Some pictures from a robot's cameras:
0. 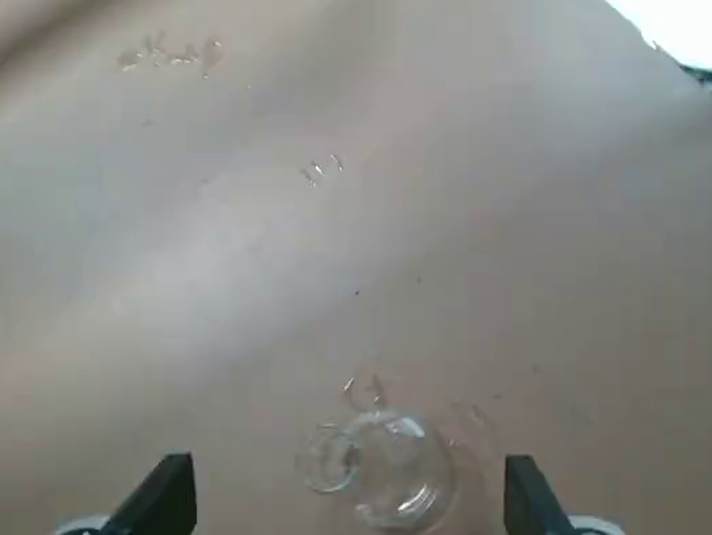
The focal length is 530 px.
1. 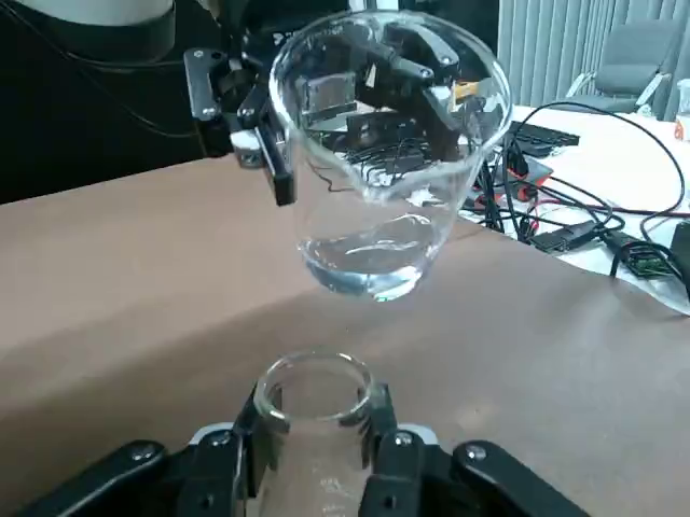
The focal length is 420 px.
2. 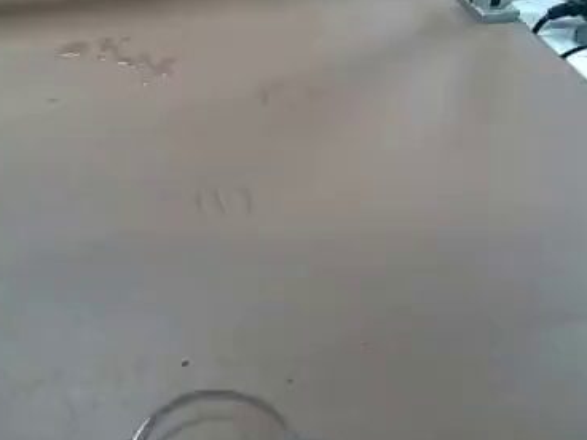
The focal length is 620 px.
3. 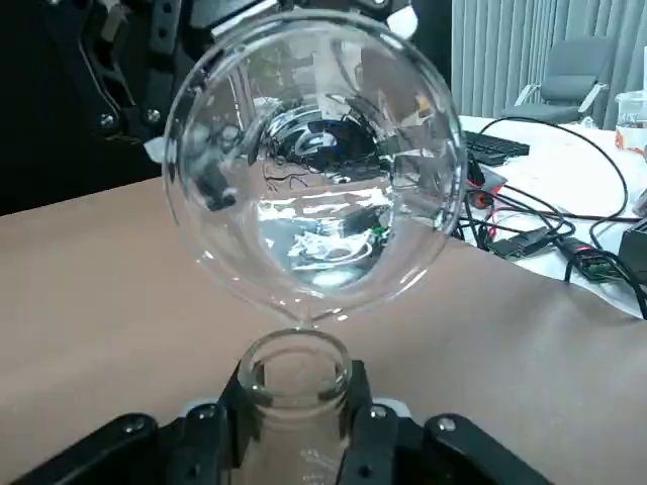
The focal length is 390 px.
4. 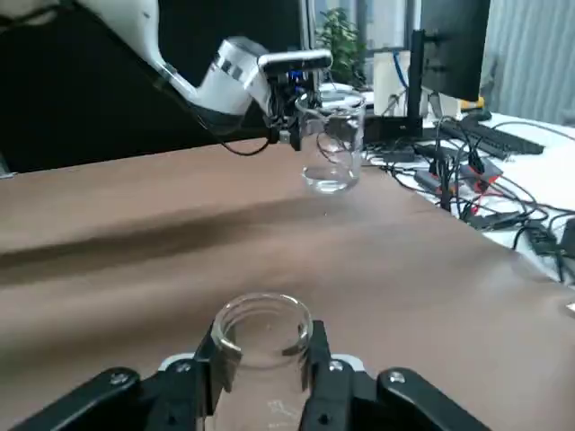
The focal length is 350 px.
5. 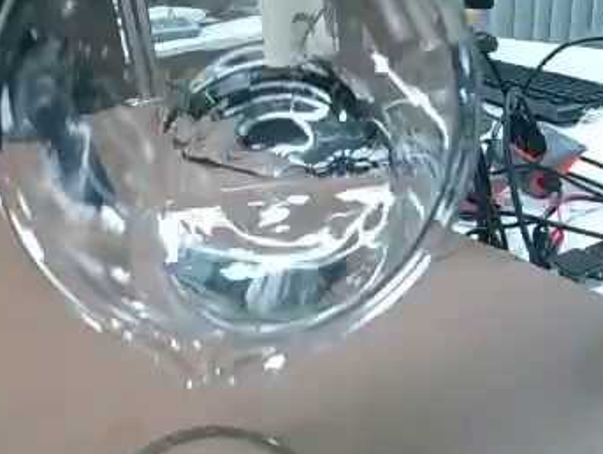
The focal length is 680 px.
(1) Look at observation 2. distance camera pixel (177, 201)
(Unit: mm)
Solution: 439 mm
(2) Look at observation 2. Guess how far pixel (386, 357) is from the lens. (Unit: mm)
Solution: 323 mm
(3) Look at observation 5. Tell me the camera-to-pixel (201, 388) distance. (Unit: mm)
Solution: 430 mm
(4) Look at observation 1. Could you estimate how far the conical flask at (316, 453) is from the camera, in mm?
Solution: 125 mm
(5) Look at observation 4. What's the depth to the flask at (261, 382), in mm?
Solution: 132 mm
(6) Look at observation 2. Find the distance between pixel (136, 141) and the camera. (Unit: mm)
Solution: 508 mm
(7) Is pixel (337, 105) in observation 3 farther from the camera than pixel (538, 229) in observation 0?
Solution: nope
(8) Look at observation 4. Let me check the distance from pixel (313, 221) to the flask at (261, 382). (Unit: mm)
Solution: 547 mm
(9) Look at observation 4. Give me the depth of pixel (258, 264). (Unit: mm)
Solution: 553 mm
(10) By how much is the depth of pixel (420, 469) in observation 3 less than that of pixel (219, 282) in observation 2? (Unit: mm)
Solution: 275 mm
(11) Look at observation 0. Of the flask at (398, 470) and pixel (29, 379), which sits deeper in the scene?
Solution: pixel (29, 379)
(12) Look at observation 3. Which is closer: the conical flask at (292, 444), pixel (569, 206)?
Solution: the conical flask at (292, 444)
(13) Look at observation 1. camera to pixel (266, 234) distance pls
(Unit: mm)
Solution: 646 mm
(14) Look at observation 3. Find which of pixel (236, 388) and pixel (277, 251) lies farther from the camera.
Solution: pixel (277, 251)
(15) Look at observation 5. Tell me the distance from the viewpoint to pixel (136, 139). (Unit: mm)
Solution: 246 mm
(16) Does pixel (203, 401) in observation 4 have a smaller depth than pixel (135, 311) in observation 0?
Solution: yep
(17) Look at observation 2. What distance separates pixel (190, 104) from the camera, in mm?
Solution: 555 mm
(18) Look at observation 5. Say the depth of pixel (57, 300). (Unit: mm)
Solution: 565 mm
